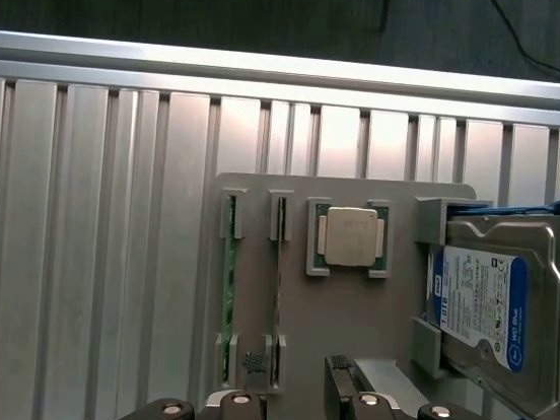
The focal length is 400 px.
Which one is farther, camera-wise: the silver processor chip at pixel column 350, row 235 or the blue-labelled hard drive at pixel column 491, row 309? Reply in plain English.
Probably the silver processor chip.
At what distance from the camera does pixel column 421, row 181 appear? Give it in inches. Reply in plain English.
It's about 12.7 inches away.
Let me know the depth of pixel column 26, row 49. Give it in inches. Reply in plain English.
Its depth is about 12.0 inches.
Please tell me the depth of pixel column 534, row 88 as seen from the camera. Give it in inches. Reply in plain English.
About 13.1 inches.
